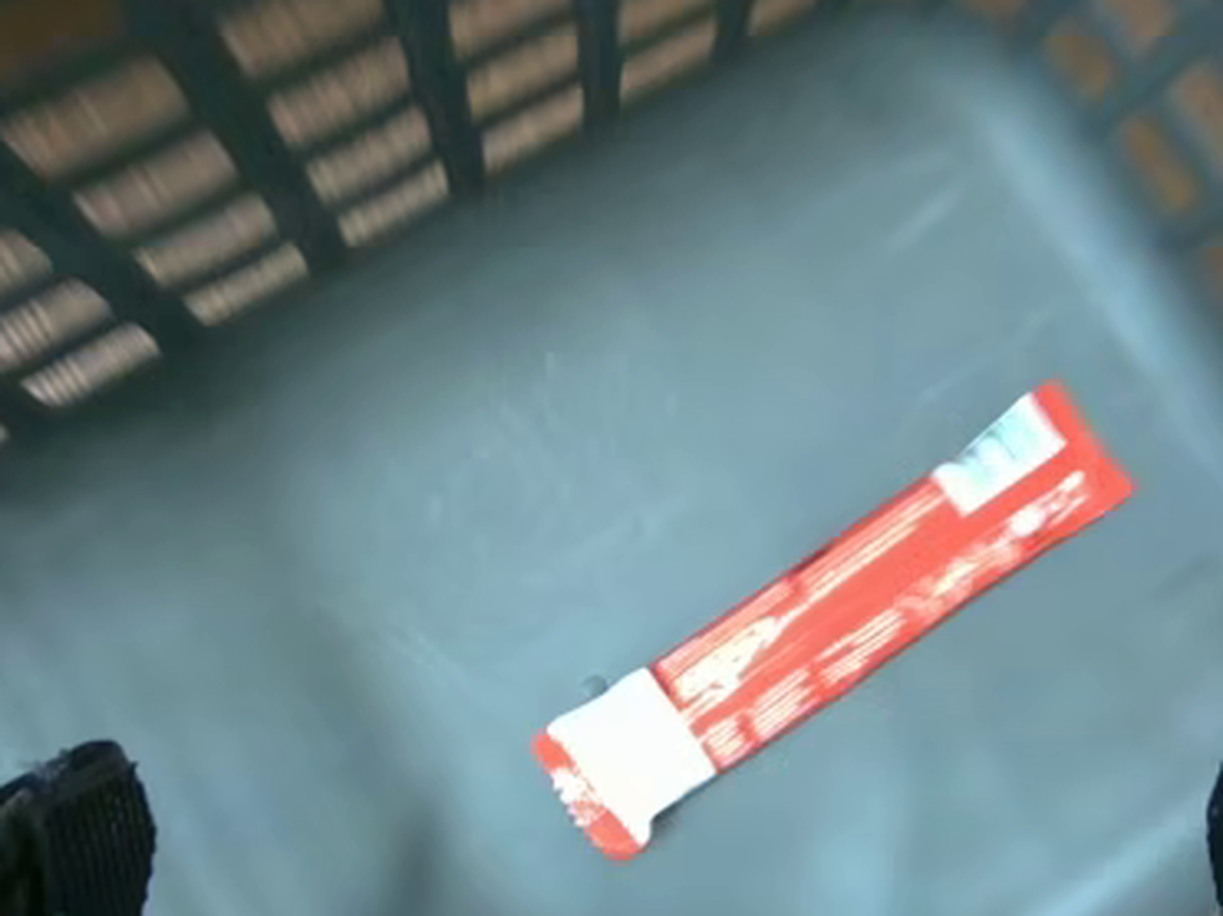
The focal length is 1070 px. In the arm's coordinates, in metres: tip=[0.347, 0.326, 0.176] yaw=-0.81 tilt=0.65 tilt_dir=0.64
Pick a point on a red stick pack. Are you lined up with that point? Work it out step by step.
Red stick pack: at (1030, 486)
Going straight down, the gripper lands at: (616, 694)
Gap right in the image ≈ 0.101 m
Gap up in the image ≈ 0.051 m
Image right, in the arm's axes = (cos(yaw), sin(yaw)) = (cos(-0.81), sin(-0.81)) = (0.689, -0.724)
Image up, in the arm's axes = (-sin(yaw), cos(yaw)) = (0.724, 0.689)
Move = gap right × image right + gap up × image up = 0.101 × (0.689, -0.724) + 0.051 × (0.724, 0.689) = (0.107, -0.038) m
Goal = tip + move = (0.347, 0.326) + (0.107, -0.038) = (0.454, 0.288) m
Distance to move = √(0.107² + (-0.038)²) = 0.114 m
Lined up (within 0.02 m)? 0.114 ≥ 0.02, so no
